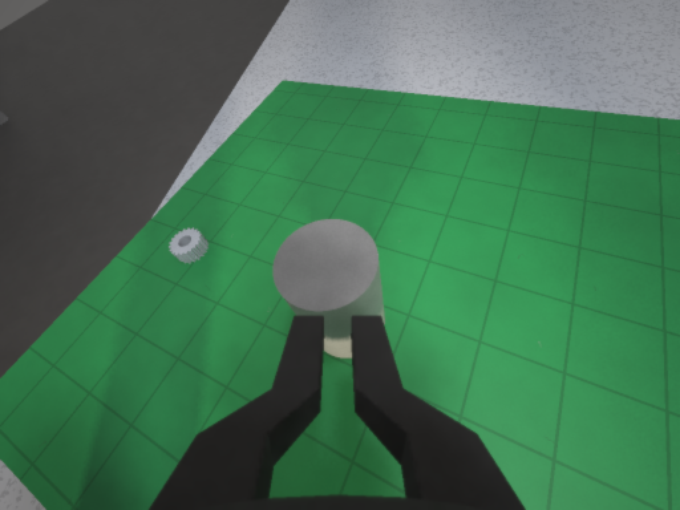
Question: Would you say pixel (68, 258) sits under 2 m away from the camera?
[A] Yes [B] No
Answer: [A]

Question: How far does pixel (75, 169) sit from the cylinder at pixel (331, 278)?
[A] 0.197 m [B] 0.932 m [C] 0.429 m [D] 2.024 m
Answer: [D]

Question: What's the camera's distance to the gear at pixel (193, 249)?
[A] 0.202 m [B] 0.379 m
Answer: [A]

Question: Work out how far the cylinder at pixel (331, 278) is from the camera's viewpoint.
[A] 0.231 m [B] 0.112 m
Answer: [B]

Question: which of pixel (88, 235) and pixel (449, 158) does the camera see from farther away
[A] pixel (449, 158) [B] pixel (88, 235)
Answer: [B]

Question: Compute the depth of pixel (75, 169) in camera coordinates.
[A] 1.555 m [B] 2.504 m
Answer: [A]

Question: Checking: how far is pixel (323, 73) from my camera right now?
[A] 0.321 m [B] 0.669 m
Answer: [A]

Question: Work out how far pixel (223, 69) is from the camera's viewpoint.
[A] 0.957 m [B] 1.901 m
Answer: [B]

